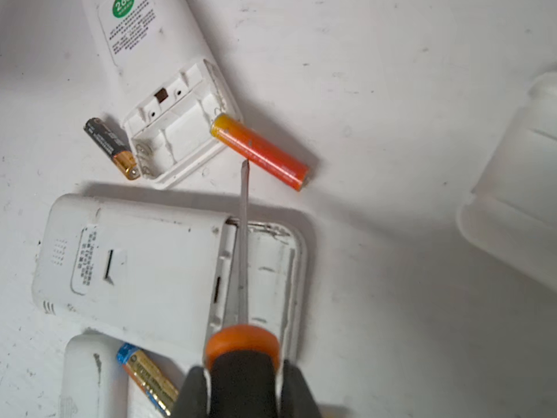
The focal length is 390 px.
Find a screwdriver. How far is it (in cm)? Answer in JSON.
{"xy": [242, 346], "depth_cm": 8.8}
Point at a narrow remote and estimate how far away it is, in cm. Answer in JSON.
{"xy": [150, 32], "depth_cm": 18.7}
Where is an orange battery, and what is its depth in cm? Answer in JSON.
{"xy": [260, 150], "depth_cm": 15.0}
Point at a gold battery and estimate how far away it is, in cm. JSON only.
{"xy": [150, 378], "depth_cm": 15.8}
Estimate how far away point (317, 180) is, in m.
0.152
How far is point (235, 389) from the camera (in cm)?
8.3
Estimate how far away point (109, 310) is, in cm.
16.3
